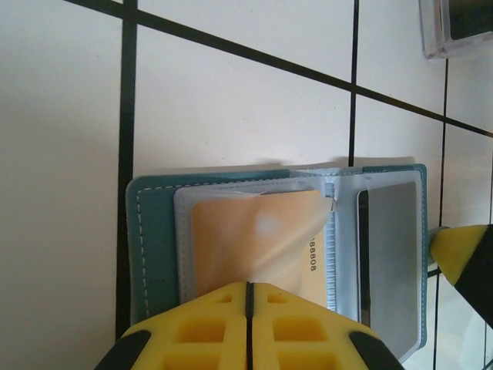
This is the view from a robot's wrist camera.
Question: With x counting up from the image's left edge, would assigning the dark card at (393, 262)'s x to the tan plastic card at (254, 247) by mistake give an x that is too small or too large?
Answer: too large

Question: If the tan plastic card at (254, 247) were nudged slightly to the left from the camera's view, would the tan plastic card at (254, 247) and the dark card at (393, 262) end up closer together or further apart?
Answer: further apart

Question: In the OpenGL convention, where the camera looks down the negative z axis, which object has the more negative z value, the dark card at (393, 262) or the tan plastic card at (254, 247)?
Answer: the dark card

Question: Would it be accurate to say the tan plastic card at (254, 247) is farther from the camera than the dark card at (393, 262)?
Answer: no

